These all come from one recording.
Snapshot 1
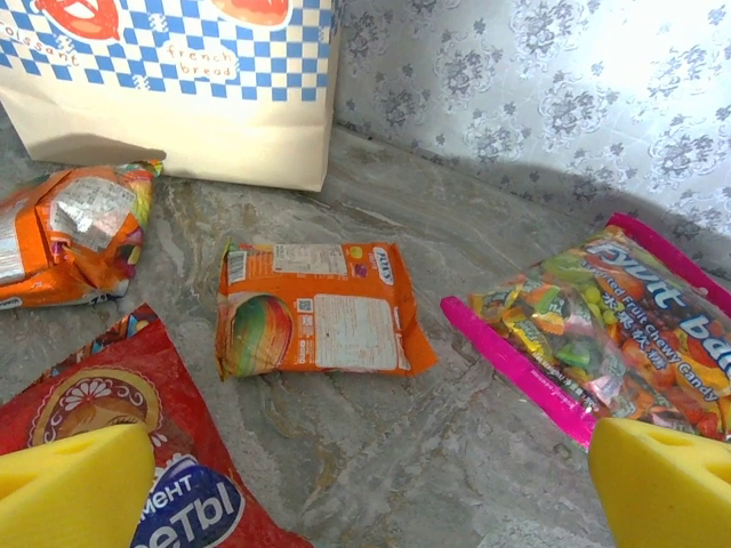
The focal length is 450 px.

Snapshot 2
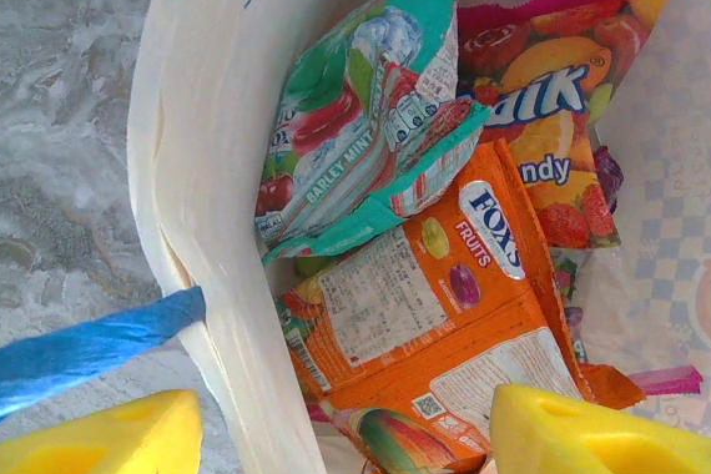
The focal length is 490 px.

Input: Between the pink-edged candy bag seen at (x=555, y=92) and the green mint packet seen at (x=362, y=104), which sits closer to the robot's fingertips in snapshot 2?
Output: the green mint packet
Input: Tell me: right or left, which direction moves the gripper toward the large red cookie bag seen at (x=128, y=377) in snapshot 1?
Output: left
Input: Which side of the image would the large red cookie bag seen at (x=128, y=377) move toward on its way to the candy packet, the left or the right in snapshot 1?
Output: right
